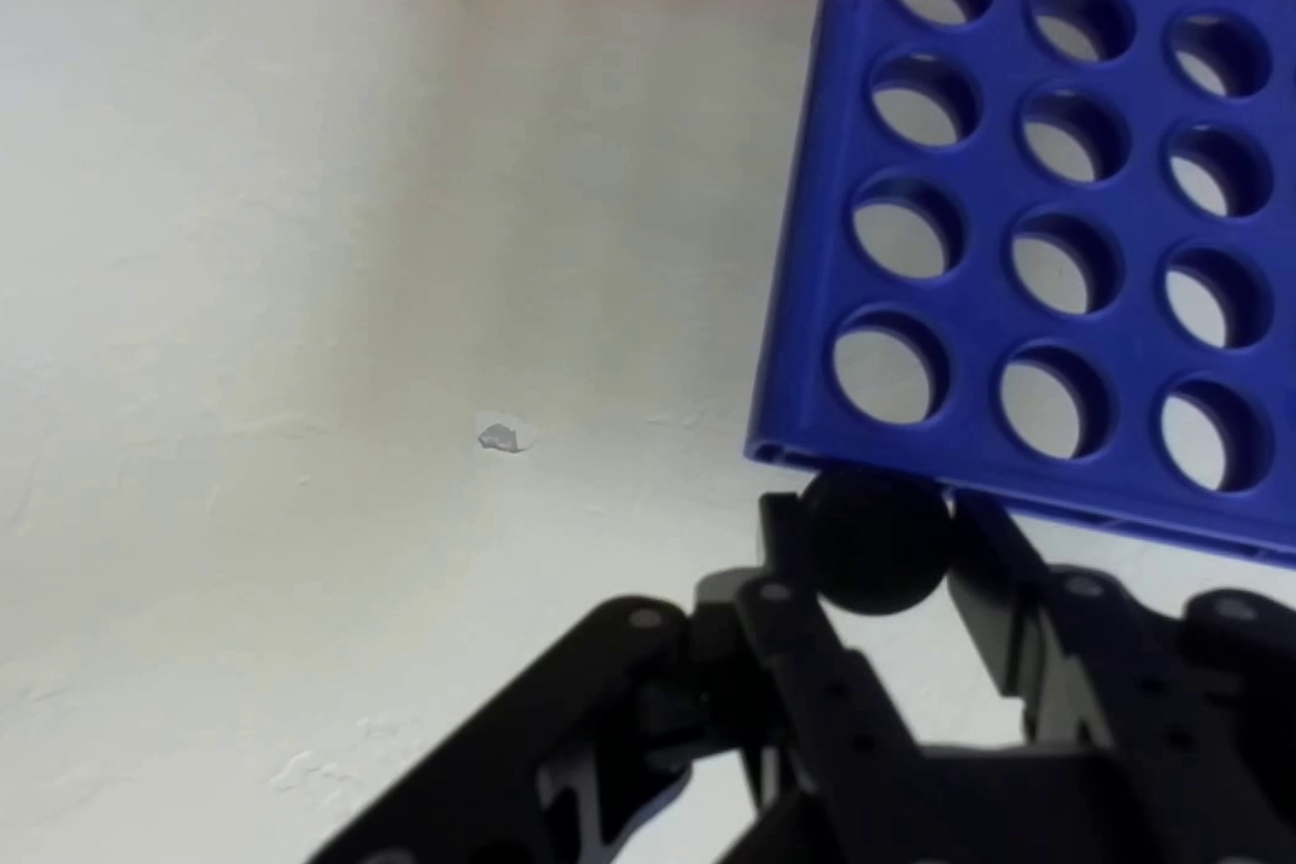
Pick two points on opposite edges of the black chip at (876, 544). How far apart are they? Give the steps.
True size: about 2.7 cm
Edge pixels: (876, 473), (876, 616)
Apparent size = 616 - 473 = 143 px
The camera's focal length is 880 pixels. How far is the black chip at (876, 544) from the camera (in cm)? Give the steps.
Depth = focal length * true size / apparent size = 880 * 2.7 / 143 = 16.6 cm
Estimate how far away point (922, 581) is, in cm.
16.7
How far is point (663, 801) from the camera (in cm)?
12.0
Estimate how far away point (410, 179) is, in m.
0.301
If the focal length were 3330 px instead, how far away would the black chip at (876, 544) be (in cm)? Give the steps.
Depth = focal length * true size / apparent size = 3330 * 2.7 / 143 = 62.9 cm
